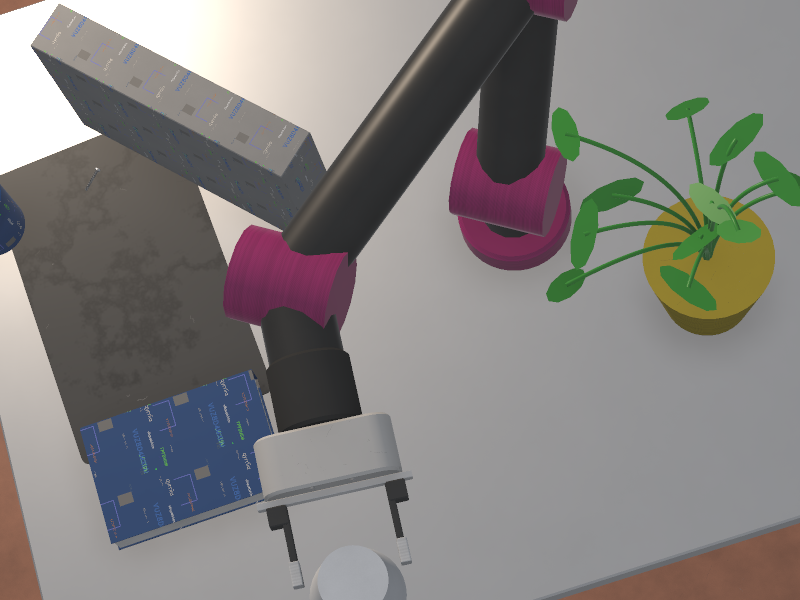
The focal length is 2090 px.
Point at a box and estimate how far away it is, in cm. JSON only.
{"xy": [180, 118], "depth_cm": 193.6}
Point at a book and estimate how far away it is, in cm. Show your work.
Pixel: (178, 459)
Edges: (163, 399), (204, 520)
Size in pixels = sqrt((204 - 163)^2 + (520 - 399)^2) = 128 px
Real size ≈ 12.5 cm
Distance from the camera = focal length * real size / size in pixels = 2090 * 12.5 / 128 = 204.1 cm
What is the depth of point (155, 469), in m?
2.000
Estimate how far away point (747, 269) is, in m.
1.909
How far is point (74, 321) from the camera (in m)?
2.091
